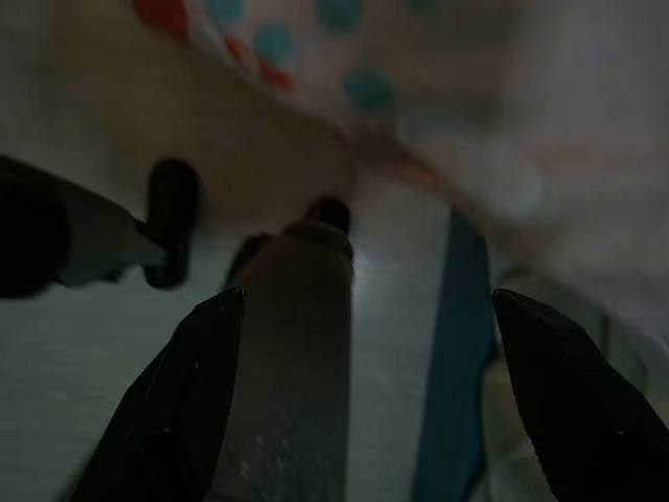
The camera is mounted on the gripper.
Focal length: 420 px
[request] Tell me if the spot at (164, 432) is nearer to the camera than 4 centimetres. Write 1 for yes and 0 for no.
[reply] 0
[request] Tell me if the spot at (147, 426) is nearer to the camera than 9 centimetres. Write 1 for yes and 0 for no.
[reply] 1
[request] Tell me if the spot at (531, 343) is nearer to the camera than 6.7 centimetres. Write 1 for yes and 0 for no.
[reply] 0
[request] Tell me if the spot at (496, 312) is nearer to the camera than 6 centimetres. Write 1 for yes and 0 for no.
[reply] 0
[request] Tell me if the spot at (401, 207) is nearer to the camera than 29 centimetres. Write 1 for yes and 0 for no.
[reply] 0
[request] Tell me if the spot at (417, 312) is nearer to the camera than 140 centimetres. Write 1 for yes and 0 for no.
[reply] 1
